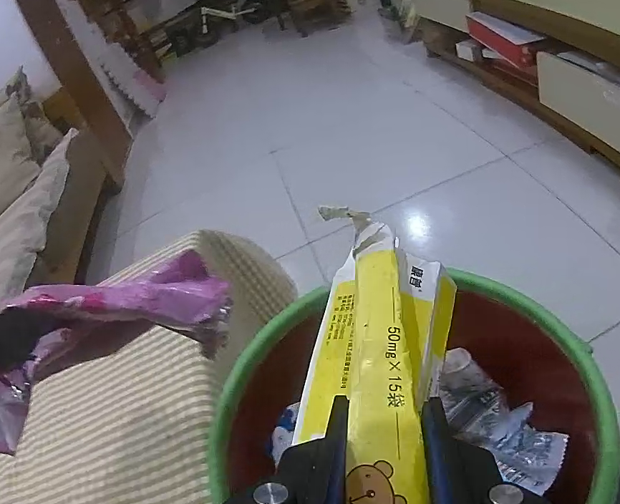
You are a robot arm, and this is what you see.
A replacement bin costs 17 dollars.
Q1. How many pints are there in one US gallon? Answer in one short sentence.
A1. There are eight pints in one US gallon.

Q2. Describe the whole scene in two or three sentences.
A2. A dark gripper holds a crumpled yellow and white carton over a round bin with a green rim and a reddish inside that already contains some rubbish. A crumpled pink item and a checked fabric surface are on the left. Behind them is a room with a pale tiled floor, a sofa at the left and a low cabinet with open shelving at the upper right.

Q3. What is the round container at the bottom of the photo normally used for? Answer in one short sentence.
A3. It is normally used for collecting rubbish.

Q4. What is the distance between the camera and the yellow packet located at [384, 365]? Reply in plain English.
A4. The depth is 11.1 cm.

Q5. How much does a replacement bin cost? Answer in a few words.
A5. 17 dollars

Q6. Quick check: how far is the yellow packet located at [384, 365] from the point at [150, 56]? Reply in plain English.
A6. Around 406.6 cm.

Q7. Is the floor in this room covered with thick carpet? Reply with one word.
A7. No

